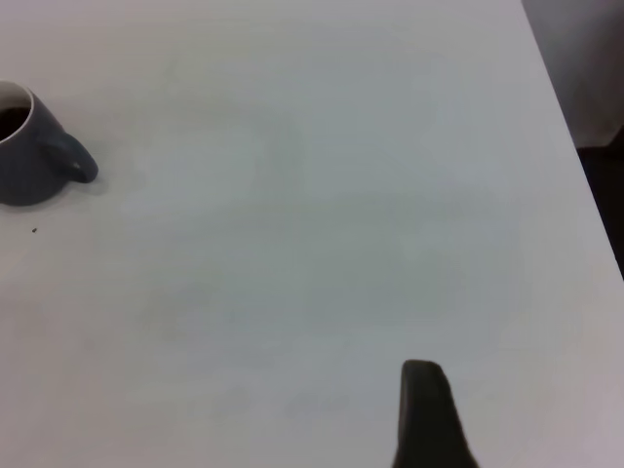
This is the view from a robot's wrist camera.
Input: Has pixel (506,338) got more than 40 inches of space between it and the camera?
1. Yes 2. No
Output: 2.
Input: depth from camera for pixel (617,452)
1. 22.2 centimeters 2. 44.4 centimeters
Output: 2.
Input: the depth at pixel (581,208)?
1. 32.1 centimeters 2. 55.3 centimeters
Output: 2.
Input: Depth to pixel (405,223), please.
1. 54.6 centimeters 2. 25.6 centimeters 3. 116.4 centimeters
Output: 1.
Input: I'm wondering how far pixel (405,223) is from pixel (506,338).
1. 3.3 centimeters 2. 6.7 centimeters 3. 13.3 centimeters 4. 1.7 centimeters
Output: 3.
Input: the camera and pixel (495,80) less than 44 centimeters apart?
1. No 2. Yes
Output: 1.
